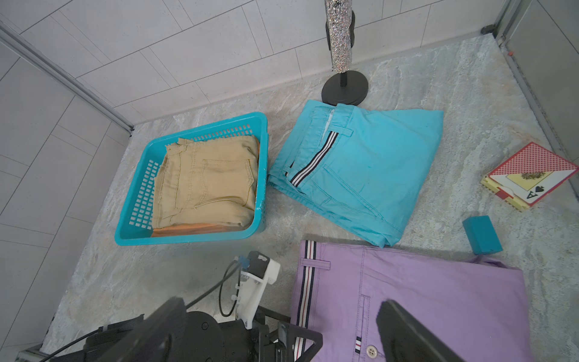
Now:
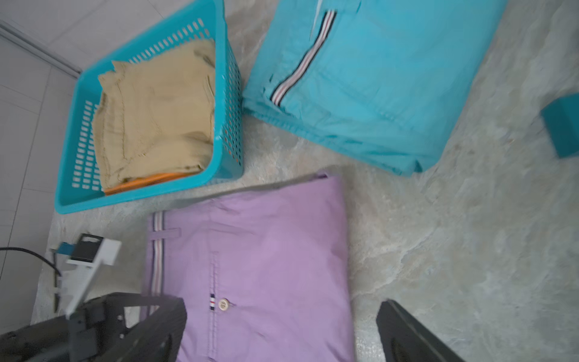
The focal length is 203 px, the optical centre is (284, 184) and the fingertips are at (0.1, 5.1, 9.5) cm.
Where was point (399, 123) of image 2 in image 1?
[374, 213]
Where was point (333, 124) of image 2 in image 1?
[332, 206]
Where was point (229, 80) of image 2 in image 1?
[266, 168]
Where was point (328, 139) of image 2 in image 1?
[328, 213]
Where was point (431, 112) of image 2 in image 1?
[394, 210]
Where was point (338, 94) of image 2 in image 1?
[337, 186]
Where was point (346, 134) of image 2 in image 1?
[341, 214]
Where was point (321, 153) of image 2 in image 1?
[323, 222]
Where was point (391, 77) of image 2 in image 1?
[370, 181]
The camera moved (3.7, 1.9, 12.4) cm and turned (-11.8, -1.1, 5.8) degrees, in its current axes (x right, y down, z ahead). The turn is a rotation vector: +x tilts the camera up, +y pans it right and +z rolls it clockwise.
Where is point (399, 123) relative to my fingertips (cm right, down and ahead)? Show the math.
In image 1: (374, 213)
Lens distortion: small, but non-square pixels can throw off triangulation
Depth by eye ≈ 22.1 cm
Right of the camera ≈ 12.6 cm
Down from the camera ≈ -6.2 cm
Offset = (right, down, depth) − fingertips = (12.6, -6.2, 22.1) − (0.1, 5.1, 9.5) = (12.5, -11.3, 12.6) cm
Would closing now pinch that exact spot? no
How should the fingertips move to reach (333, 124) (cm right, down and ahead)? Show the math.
In image 1: (332, 206)
Lens distortion: small, but non-square pixels can throw off triangulation
Depth by eye ≈ 25.4 cm
Right of the camera ≈ 6.2 cm
Down from the camera ≈ -7.0 cm
Offset = (right, down, depth) − fingertips = (6.2, -7.0, 25.4) − (0.1, 5.1, 9.5) = (6.1, -12.1, 15.9) cm
Would closing now pinch that exact spot? no
